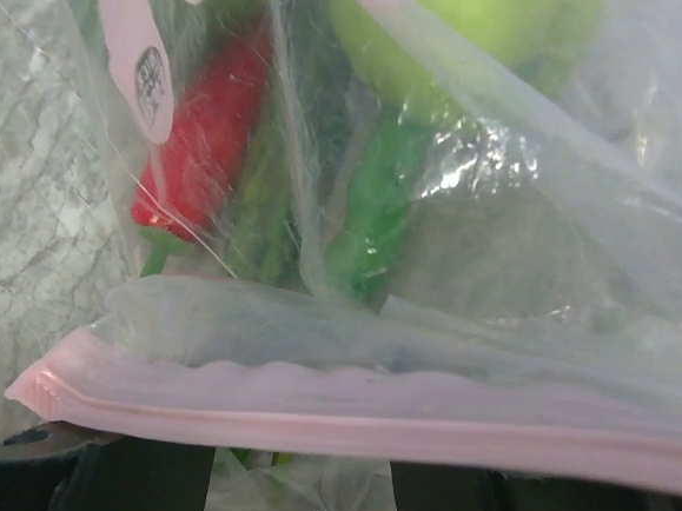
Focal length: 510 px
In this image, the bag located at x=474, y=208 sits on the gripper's right.
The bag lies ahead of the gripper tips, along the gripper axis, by 6.8 centimetres.
